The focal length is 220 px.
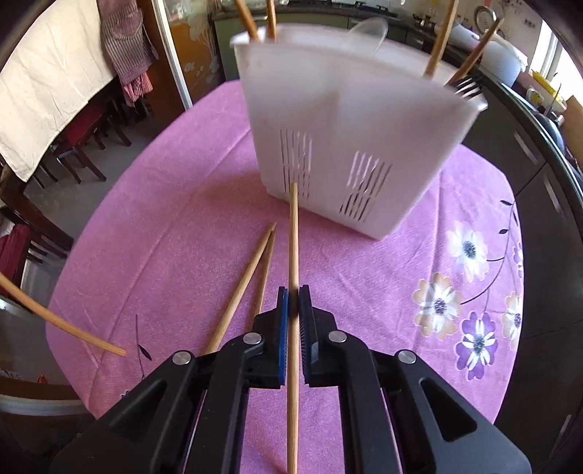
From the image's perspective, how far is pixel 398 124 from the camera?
9.4cm

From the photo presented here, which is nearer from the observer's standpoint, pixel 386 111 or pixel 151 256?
pixel 386 111

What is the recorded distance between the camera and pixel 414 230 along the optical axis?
8.03 inches

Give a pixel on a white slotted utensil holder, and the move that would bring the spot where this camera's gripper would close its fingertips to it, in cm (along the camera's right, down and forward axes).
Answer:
(349, 138), offset (3.4, -9.6, -1.0)

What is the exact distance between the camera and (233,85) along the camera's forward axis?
0.35m

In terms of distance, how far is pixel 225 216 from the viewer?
21.7 cm

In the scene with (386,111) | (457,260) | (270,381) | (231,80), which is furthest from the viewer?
(231,80)

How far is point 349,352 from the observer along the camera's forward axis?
0.07 meters

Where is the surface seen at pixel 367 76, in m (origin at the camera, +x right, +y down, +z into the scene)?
(0.036, -0.076, 0.079)

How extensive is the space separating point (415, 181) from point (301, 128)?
7.8 centimetres

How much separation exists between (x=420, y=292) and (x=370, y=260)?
2.30 inches

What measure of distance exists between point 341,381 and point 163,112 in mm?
1502

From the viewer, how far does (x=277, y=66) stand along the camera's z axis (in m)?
0.09

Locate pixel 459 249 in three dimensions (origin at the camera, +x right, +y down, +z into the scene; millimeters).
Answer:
(185, 10, 193)

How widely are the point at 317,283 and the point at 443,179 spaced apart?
21.7 cm

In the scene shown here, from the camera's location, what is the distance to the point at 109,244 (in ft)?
0.68

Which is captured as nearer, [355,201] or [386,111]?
[386,111]

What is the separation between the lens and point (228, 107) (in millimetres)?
309
